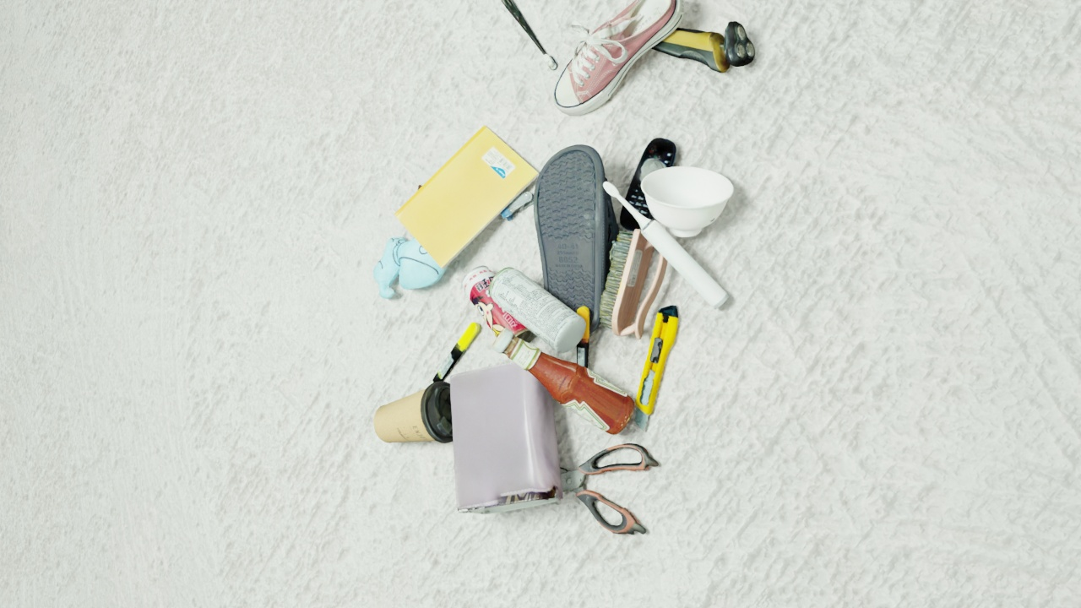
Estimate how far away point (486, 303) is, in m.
1.129
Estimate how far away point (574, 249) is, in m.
1.057
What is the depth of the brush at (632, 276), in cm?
105.4
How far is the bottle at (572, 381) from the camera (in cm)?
103.7
